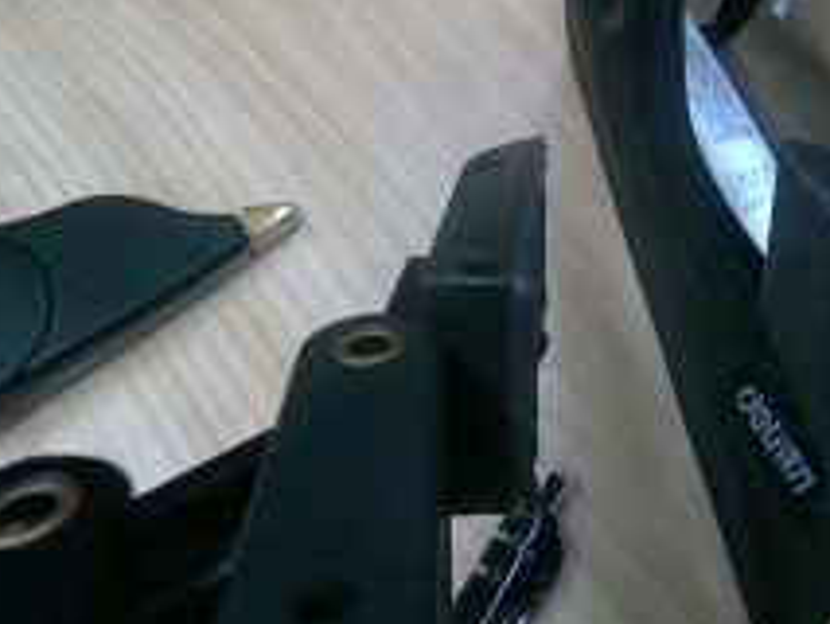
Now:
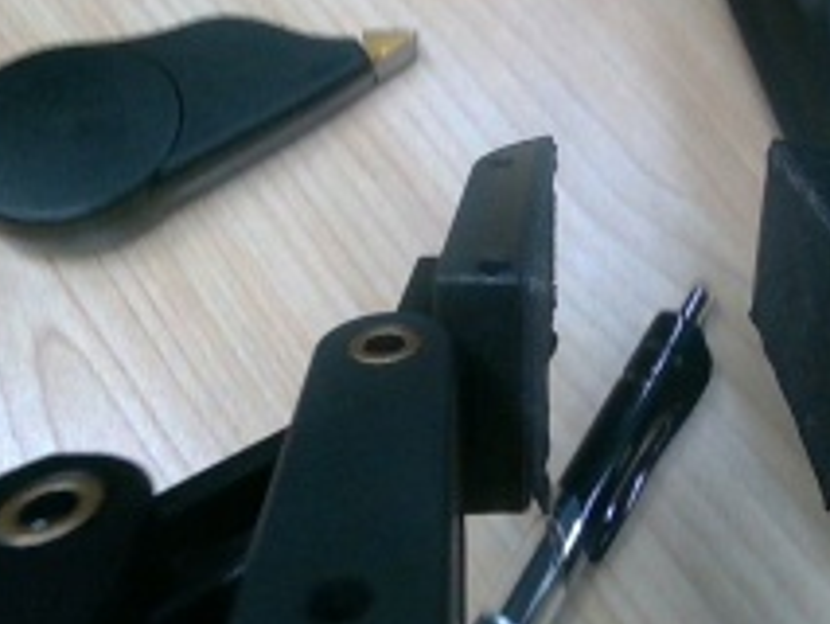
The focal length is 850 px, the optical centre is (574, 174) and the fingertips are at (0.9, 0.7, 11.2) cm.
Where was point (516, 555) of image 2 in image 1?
out of view
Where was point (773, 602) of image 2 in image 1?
out of view
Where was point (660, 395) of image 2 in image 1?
[513, 593]
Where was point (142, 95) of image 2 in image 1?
[11, 288]
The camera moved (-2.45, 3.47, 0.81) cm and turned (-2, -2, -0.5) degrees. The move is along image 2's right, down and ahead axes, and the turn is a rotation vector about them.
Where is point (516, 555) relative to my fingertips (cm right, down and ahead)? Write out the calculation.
Same point in image 1: out of view, so can't triangulate
Depth ≈ 15.2 cm
Right of the camera = (x − centre x) × depth / focal length = (516 − 574) × 15.2 / 850 = -1.0 cm
Down from the camera = (y − centre y) × depth / focal length = (555 − 174) × 15.2 / 850 = 6.8 cm
Offset = (right, down, depth) − fingertips = (-1.0, 6.8, 15.2) − (0.9, 0.7, 11.2) = (-1.9, 6.1, 4.0) cm
Would closing now pinch that exact spot? no
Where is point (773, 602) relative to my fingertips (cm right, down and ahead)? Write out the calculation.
Same point in image 1: out of view, so can't triangulate
Depth ≈ 15.5 cm
Right of the camera = (x − centre x) × depth / focal length = (773 − 574) × 15.5 / 850 = 3.6 cm
Down from the camera = (y − centre y) × depth / focal length = (602 − 174) × 15.5 / 850 = 7.8 cm
Offset = (right, down, depth) − fingertips = (3.6, 7.8, 15.5) − (0.9, 0.7, 11.2) = (2.7, 7.1, 4.3) cm
Would closing now pinch that exact spot? no
